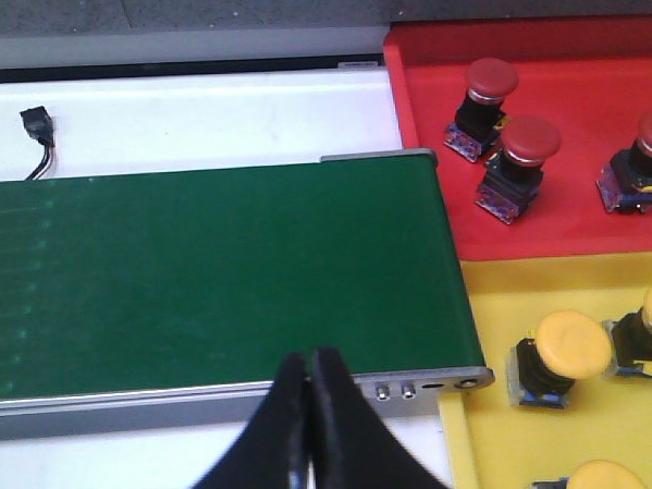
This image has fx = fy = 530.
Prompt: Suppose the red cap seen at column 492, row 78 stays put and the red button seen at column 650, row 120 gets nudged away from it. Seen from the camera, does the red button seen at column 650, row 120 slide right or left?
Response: right

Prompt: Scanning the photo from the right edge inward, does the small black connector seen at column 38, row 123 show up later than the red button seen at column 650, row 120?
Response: yes

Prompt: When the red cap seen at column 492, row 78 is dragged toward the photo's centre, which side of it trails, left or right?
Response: right

